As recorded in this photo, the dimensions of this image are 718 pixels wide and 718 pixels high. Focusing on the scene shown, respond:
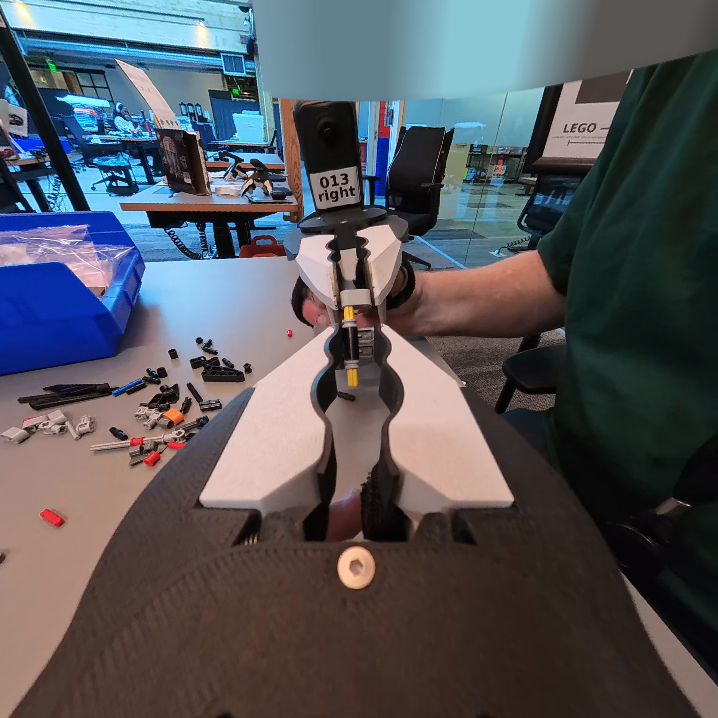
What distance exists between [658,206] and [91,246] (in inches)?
22.04

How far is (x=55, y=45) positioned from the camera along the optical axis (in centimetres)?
443.2

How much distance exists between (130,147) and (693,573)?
642.3cm

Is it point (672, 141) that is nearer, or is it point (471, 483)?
point (471, 483)

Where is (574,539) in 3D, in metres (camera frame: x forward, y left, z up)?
(0.057, -0.041, -0.034)

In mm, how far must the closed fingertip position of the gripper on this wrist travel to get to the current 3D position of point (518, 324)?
265

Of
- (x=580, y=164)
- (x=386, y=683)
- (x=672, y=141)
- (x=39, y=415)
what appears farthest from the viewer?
(x=580, y=164)

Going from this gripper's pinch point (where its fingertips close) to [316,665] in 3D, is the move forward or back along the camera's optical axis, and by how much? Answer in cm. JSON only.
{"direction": "back", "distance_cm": 11.2}

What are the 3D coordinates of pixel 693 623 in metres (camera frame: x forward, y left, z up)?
(0.184, -0.204, -0.161)

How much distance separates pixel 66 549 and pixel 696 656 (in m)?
0.382

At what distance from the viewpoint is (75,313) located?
0.272 metres

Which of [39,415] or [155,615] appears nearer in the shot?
[155,615]

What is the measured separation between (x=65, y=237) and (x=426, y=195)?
2.306 metres

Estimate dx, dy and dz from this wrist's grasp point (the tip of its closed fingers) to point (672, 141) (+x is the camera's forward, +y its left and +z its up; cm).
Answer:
(3.7, -19.7, 12.1)

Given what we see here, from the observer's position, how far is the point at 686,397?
0.180 meters

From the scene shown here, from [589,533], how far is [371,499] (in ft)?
0.415

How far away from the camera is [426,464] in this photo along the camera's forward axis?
70 mm

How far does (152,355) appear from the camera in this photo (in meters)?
0.317

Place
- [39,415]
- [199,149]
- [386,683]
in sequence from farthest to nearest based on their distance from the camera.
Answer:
[199,149] > [39,415] > [386,683]

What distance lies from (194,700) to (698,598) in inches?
10.86

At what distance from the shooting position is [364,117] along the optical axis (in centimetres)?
444.8

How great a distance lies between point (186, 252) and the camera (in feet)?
6.462

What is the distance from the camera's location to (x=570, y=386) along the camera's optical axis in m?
0.271

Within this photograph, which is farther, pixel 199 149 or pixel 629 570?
pixel 199 149

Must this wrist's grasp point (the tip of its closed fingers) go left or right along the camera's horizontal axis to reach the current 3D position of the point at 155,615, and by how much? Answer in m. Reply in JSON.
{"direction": "left", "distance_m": 0.030}

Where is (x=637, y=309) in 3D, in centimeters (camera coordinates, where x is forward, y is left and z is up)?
(20.5, -19.0, 3.4)

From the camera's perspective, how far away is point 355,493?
0.611 feet
